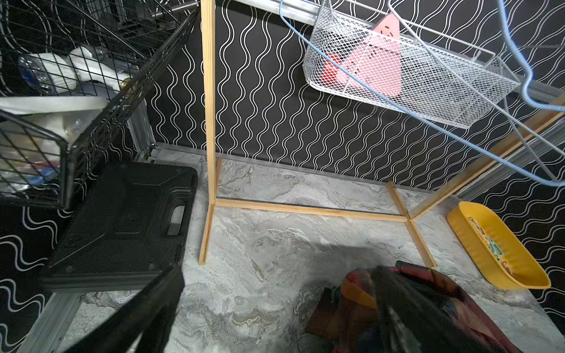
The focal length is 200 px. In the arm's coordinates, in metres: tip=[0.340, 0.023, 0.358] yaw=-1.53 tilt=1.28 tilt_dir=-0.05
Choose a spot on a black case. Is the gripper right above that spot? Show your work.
Black case: pixel (122, 220)
Spot straight below the gripper: below the image
Offset right in the image ≈ -0.214 m
Offset up in the image ≈ 0.160 m
Image right, in the arm's axes = (cos(yaw), sin(yaw)) = (cos(-1.53), sin(-1.53)) = (0.041, -0.999)
Image up, in the arm's axes = (-sin(yaw), cos(yaw)) = (0.999, 0.041)
Move = offset right * image right + offset up * image up = -0.214 * (0.041, -0.999) + 0.160 * (0.999, 0.041) = (0.151, 0.220) m
Target = tip + move = (0.340, 0.023) + (0.151, 0.220) = (0.491, 0.243) m
Distance to move = sqrt(0.151^2 + 0.220^2) = 0.267 m
Lined up (within 0.02 m)? 0.267 >= 0.02, so no
